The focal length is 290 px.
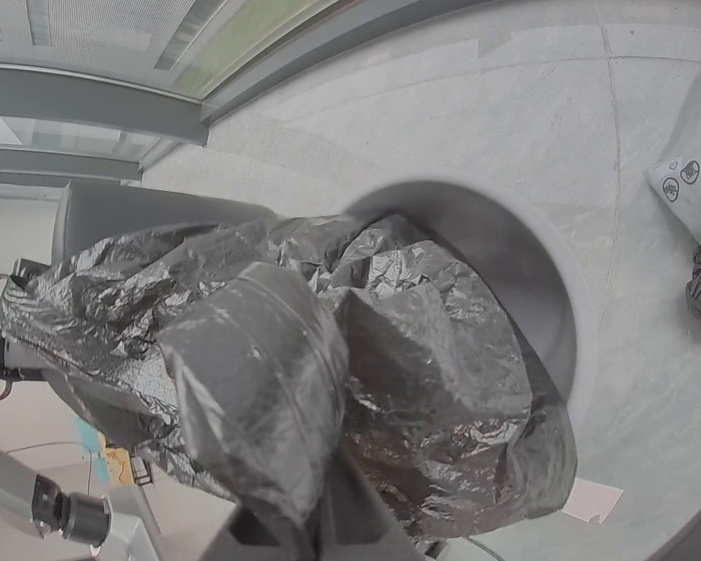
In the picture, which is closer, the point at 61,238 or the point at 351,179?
the point at 61,238

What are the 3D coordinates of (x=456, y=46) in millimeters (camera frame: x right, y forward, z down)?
(175, 375, -353)

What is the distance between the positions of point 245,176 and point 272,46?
35.9 centimetres

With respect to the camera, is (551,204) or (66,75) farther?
(66,75)

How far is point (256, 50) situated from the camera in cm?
61.5

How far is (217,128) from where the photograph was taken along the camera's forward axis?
35.90 inches

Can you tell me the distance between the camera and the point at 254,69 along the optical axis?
665 millimetres

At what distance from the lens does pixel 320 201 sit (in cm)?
57.5

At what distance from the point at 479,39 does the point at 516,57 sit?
0.223ft

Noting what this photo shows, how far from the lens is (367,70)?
1.586 feet

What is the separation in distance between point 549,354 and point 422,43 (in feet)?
1.625

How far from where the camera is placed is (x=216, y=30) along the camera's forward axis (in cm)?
51.5

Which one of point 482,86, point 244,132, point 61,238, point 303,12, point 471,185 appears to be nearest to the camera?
point 471,185

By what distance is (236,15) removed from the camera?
18.49 inches

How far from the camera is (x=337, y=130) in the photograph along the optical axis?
540mm

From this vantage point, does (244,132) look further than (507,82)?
Yes

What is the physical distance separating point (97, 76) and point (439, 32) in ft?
3.303

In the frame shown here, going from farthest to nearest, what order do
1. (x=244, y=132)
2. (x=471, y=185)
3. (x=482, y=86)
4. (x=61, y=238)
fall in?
(x=244, y=132) > (x=482, y=86) > (x=61, y=238) > (x=471, y=185)

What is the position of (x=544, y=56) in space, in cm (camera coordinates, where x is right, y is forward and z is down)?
(26.7, 30.0, -28.8)

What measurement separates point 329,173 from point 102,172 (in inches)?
87.61

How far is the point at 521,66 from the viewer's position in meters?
0.323

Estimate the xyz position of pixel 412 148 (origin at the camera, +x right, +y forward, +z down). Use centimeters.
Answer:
(10.0, 44.0, -20.4)

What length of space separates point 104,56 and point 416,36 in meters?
0.832
